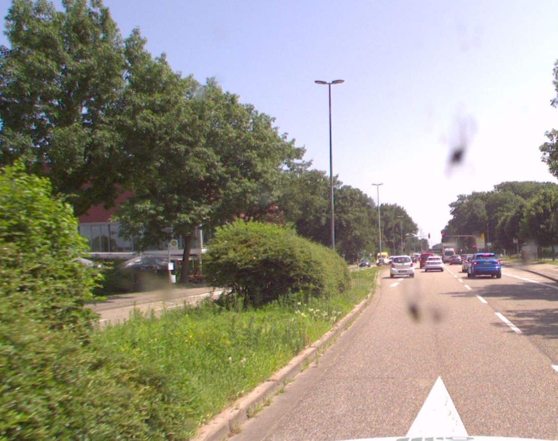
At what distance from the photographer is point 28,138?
27.0m

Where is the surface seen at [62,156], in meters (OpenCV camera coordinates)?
(-8.06, -2.46, 23.41)

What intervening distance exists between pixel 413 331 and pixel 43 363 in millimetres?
7446

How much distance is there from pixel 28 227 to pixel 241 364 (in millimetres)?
2284

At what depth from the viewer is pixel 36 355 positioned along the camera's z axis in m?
2.84

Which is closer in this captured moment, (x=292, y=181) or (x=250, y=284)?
(x=250, y=284)

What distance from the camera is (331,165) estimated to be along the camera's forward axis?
81.8 ft

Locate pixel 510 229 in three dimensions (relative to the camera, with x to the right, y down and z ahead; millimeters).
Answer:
(32550, 1092, 63883)

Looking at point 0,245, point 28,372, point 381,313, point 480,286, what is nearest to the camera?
point 28,372

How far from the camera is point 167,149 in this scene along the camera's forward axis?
1096 inches

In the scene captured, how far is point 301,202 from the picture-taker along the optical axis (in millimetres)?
45769

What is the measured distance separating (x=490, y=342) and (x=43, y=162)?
2058 centimetres

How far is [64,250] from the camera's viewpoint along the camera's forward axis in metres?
4.44

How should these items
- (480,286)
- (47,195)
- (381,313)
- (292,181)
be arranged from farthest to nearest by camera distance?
(292,181)
(480,286)
(381,313)
(47,195)

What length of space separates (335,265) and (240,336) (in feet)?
24.6

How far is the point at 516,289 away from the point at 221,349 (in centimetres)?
1650

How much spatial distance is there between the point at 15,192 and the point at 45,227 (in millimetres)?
296

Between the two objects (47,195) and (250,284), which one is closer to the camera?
(47,195)

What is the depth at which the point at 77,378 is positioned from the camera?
118 inches

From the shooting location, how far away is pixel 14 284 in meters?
3.81

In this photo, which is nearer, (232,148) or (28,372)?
(28,372)

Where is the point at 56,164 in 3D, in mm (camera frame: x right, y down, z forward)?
(-9020, -2328, 25497)

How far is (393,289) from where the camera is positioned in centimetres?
2155
